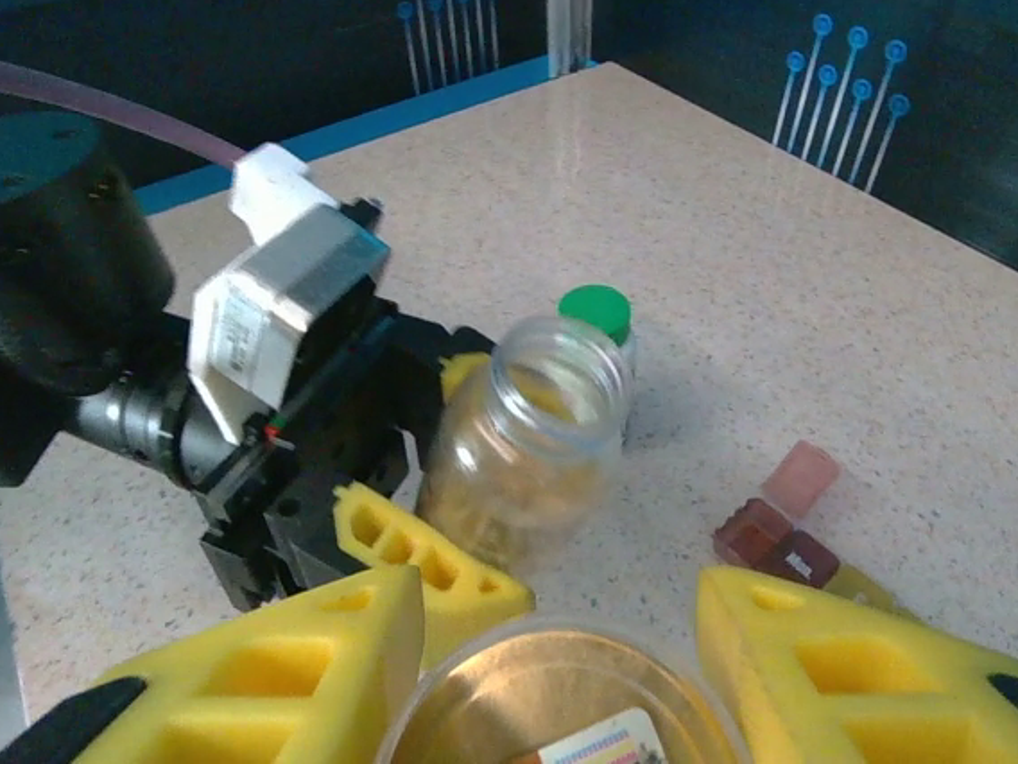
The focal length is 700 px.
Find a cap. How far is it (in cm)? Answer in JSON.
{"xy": [597, 305], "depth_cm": 37.9}
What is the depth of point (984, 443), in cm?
44.0
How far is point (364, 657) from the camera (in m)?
0.067
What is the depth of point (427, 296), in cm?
55.0
